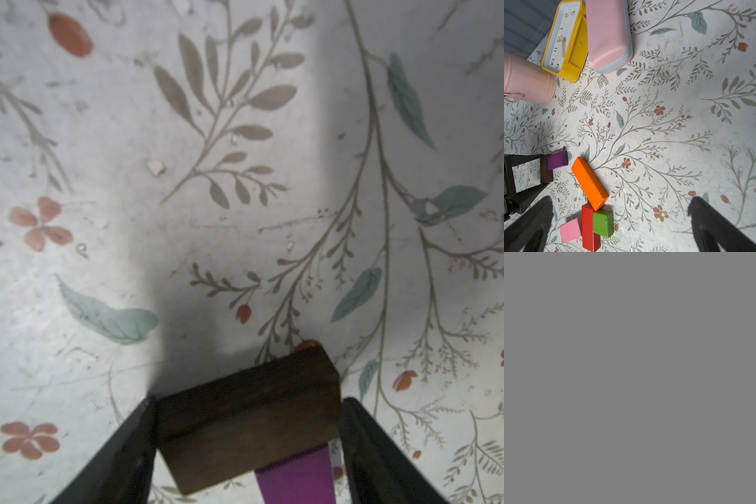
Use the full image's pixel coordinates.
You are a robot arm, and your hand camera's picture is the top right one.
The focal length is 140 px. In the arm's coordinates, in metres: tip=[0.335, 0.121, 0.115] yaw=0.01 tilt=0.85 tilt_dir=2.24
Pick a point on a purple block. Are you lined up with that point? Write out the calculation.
Purple block: pixel (557, 160)
Spot straight below the gripper: (671, 179)
Offset right in the image ≈ -0.238 m
Offset up in the image ≈ 0.011 m
Image right, in the arm's axes = (cos(yaw), sin(yaw)) = (cos(0.01), sin(0.01)) = (1.000, 0.010)
Image up, in the arm's axes = (-sin(yaw), cos(yaw)) = (-0.010, 1.000)
Move = offset right × image right + offset up × image up = -0.238 × (1.000, 0.010) + 0.011 × (-0.010, 1.000) = (-0.238, 0.009) m
New position = tip + move = (0.335, 0.121) + (-0.238, 0.009) = (0.097, 0.130) m
Length of the move = √((-0.238)² + 0.009²) = 0.238 m
Lined up (within 0.02 m)? 0.238 ≥ 0.02, so no
